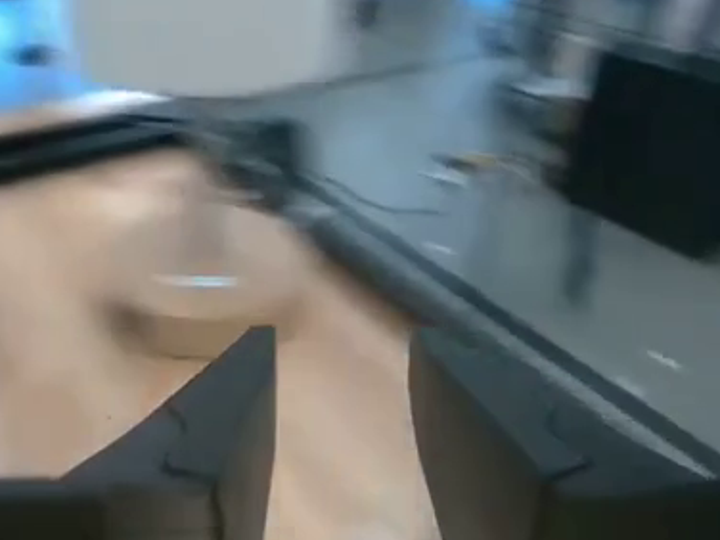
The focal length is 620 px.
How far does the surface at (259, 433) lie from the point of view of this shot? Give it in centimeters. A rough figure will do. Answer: 8 centimeters from the camera.
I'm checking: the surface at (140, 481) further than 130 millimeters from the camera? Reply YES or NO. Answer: NO
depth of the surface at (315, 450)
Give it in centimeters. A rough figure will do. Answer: Its depth is about 33 centimeters.
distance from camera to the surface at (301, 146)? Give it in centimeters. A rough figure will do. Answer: Around 61 centimeters.
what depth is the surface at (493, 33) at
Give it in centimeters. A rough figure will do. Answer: Its depth is about 419 centimeters.
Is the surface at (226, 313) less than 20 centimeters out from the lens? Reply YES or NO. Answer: NO
